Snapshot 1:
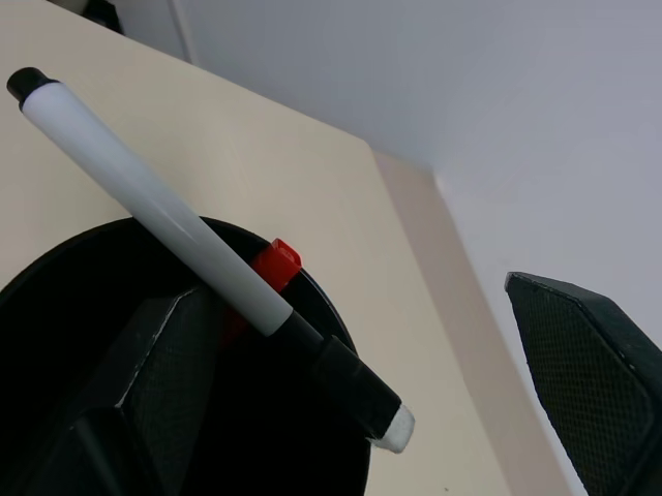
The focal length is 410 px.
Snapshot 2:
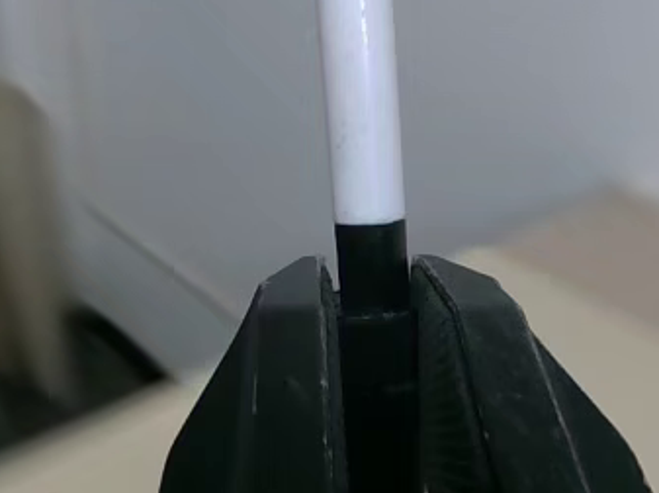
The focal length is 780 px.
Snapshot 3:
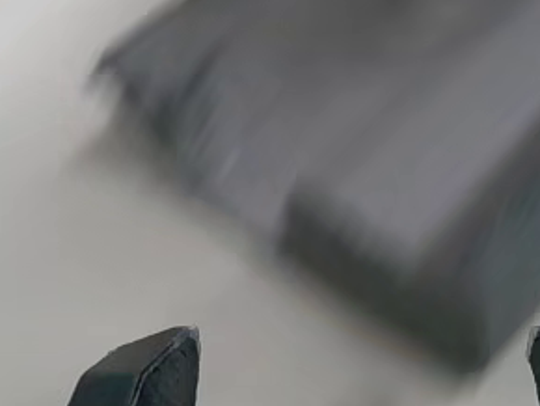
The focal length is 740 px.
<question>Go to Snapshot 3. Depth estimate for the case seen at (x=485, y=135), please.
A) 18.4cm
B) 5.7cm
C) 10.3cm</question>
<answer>A)</answer>
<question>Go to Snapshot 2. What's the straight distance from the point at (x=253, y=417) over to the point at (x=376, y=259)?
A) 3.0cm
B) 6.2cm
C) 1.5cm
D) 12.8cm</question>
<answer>A)</answer>
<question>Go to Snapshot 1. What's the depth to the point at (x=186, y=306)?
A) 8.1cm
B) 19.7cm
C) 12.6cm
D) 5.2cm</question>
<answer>A)</answer>
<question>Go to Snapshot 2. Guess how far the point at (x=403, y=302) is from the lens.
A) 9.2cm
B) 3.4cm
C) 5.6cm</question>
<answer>A)</answer>
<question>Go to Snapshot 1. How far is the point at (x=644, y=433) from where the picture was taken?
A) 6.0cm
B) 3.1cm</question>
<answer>A)</answer>
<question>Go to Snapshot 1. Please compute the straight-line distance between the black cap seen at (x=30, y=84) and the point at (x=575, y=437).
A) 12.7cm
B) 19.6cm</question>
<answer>A)</answer>
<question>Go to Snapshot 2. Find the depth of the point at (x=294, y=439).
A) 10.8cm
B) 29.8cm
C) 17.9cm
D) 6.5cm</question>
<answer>D)</answer>
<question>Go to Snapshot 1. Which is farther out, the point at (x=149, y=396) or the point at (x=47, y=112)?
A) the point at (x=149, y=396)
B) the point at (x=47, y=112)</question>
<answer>B)</answer>
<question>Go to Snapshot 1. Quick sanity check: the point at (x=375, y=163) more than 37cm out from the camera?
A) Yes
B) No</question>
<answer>A)</answer>
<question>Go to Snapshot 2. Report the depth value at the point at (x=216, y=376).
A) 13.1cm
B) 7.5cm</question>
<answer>B)</answer>
